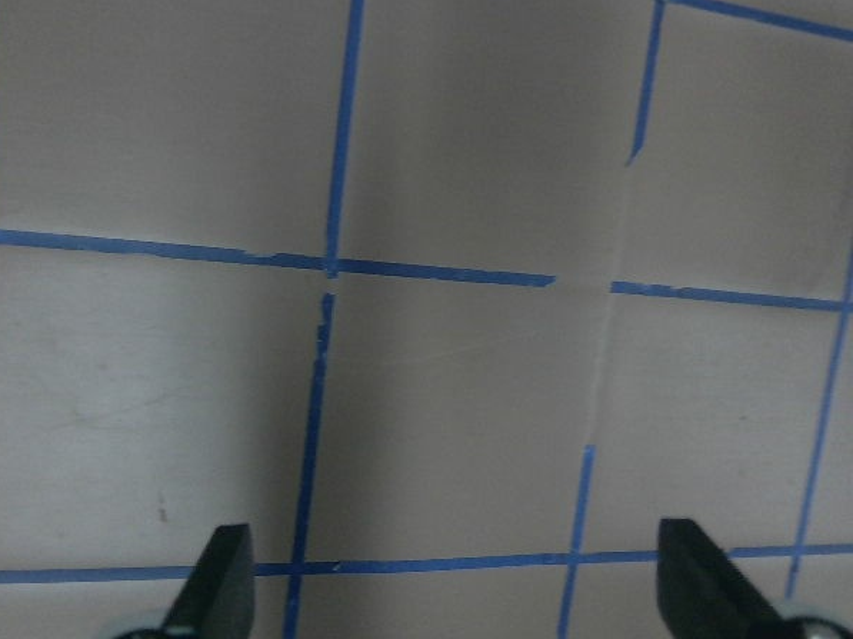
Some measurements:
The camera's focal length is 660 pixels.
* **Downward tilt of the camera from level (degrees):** 72
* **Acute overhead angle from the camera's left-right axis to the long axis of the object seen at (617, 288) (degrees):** 6
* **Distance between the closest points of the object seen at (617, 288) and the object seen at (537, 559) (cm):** 22.8
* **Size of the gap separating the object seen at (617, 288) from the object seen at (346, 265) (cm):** 5.4
